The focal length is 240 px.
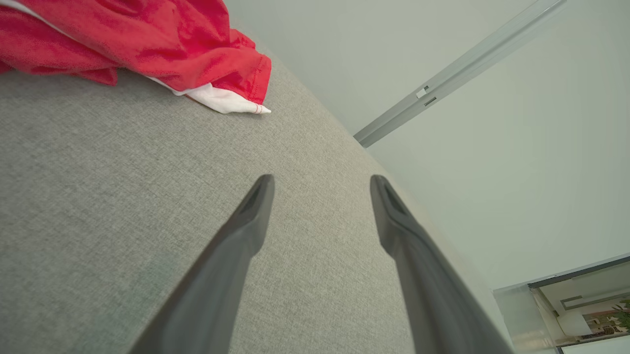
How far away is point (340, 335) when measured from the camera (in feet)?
0.634

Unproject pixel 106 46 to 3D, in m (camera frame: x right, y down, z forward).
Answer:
(-0.117, -0.069, 0.128)

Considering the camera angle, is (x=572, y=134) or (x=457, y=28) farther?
(x=572, y=134)

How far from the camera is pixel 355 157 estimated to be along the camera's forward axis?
38.8 centimetres

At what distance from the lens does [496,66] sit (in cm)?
59.3

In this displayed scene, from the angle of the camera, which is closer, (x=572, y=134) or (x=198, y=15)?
(x=198, y=15)

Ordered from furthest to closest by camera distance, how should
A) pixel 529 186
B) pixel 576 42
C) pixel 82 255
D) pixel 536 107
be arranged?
pixel 529 186 > pixel 536 107 > pixel 576 42 > pixel 82 255

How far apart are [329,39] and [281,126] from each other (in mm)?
464

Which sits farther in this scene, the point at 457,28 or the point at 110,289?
the point at 457,28

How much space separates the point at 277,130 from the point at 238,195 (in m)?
0.103

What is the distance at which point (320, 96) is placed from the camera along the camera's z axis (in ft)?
2.363

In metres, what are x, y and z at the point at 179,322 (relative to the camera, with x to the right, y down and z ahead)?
(-0.030, 0.034, 0.052)

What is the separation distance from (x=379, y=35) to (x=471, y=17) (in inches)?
8.32

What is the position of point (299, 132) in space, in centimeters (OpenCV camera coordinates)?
(-1.8, -4.5, 29.7)

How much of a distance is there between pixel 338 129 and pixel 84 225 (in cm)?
33.8

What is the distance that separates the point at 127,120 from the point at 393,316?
11.60 inches

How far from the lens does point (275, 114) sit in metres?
0.281

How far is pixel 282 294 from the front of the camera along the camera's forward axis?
6.93 inches

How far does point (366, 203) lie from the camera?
324 millimetres

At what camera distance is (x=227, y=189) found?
186 mm

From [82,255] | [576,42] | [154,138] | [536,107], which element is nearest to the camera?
[82,255]

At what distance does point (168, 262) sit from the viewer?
13.8 cm

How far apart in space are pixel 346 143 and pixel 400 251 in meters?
0.324
